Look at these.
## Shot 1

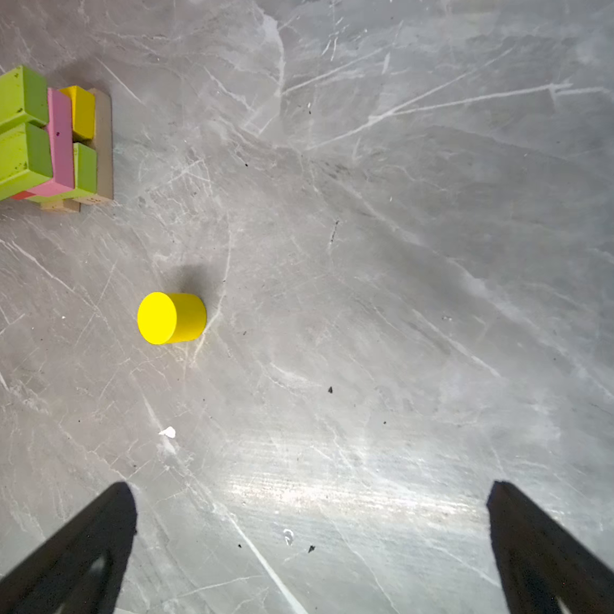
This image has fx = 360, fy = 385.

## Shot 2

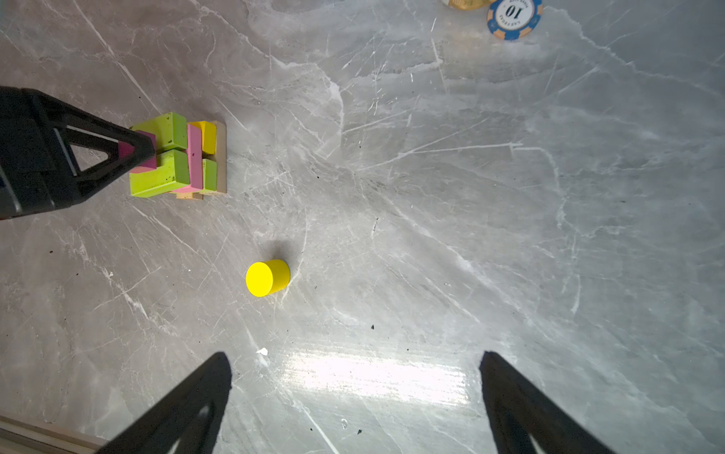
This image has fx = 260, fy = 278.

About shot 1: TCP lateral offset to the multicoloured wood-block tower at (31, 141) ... Left: 16.9 centimeters
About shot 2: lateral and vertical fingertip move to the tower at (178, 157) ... Left: 16.3 centimeters and up: 2.9 centimeters
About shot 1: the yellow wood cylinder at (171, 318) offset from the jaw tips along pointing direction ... 12.6 centimeters
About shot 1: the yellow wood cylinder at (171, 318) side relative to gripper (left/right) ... Left
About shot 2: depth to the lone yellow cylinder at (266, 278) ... 23.4 centimeters
